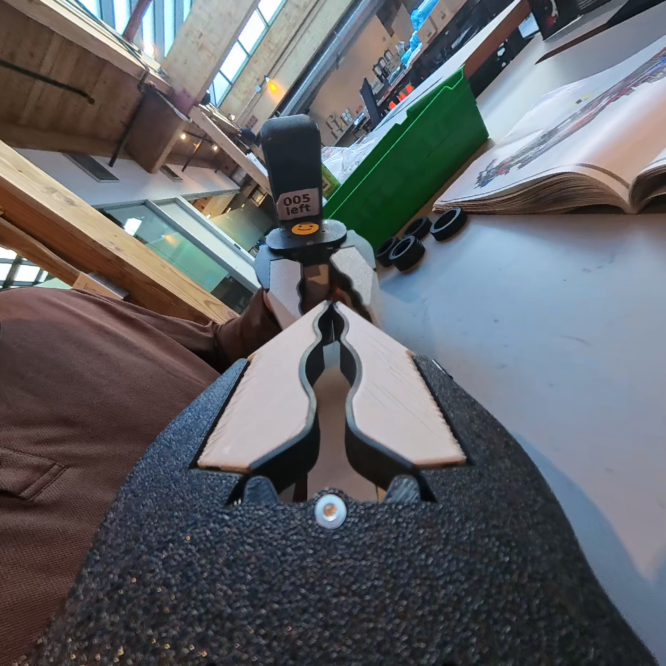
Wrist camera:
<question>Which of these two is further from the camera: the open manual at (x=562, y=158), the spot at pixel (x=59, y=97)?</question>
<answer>the spot at pixel (x=59, y=97)</answer>
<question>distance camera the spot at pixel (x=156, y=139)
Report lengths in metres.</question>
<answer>4.51 m</answer>
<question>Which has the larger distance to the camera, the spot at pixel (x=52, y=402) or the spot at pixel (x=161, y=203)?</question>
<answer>the spot at pixel (x=161, y=203)</answer>
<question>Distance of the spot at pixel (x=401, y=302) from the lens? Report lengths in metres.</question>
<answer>0.33 m</answer>
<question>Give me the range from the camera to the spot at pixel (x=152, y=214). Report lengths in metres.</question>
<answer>4.10 m</answer>
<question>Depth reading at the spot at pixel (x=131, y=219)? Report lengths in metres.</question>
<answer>3.66 m</answer>
